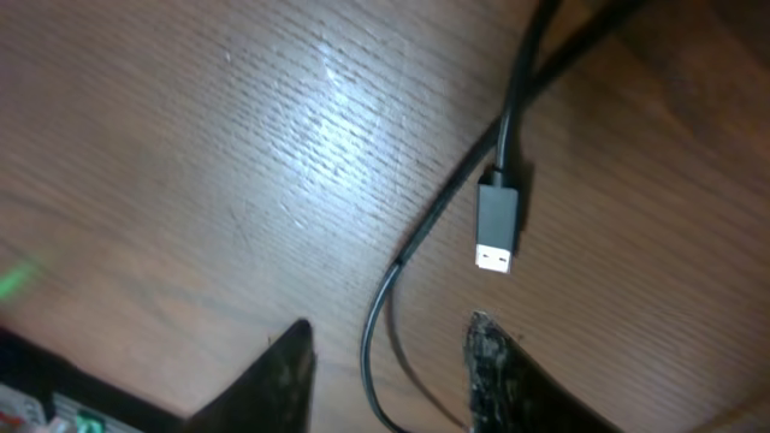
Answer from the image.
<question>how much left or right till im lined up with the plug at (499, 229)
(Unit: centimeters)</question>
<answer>right 4 centimeters</answer>
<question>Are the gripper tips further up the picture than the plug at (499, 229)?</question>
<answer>no</answer>
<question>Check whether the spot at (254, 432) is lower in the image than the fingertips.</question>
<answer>yes</answer>
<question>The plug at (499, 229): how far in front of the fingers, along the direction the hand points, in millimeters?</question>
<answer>roughly 56 millimeters</answer>
